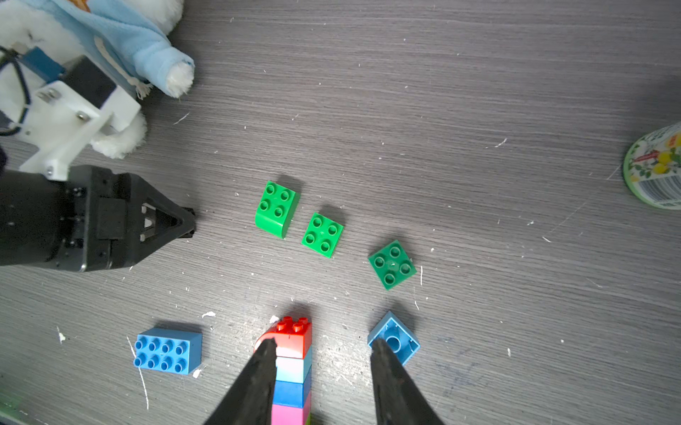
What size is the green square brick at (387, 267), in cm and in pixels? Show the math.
Actual size: about 3.1 cm
Edges: (377, 274), (407, 255)
Size in pixels = sqrt((407 - 377)^2 + (274 - 255)^2) = 36 px
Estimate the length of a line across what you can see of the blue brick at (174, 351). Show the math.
Actual size: about 7.0 cm
Edges: (135, 347), (201, 354)
Size in pixels = sqrt((201 - 135)^2 + (354 - 347)^2) = 66 px
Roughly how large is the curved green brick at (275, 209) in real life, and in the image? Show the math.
Actual size: about 4.6 cm
Edges: (267, 231), (284, 187)
Size in pixels = sqrt((284 - 267)^2 + (231 - 187)^2) = 47 px
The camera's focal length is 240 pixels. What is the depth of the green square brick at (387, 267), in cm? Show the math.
Distance from the camera = focal length * actual size / size in pixels = 240 * 3.1 / 36 = 20.7 cm
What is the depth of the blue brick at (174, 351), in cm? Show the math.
Distance from the camera = focal length * actual size / size in pixels = 240 * 7.0 / 66 = 25.5 cm
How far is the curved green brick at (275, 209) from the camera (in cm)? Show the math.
Distance from the camera = focal length * actual size / size in pixels = 240 * 4.6 / 47 = 23.5 cm
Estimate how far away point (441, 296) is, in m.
0.22
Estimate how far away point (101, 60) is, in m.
0.23
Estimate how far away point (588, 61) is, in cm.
21.3
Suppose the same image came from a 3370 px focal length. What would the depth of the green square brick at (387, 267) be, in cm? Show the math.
Distance from the camera = focal length * actual size / size in pixels = 3370 * 3.1 / 36 = 290.2 cm
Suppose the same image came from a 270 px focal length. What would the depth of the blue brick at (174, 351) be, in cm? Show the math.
Distance from the camera = focal length * actual size / size in pixels = 270 * 7.0 / 66 = 28.6 cm
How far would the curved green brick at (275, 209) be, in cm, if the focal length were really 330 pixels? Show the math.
Distance from the camera = focal length * actual size / size in pixels = 330 * 4.6 / 47 = 32.3 cm
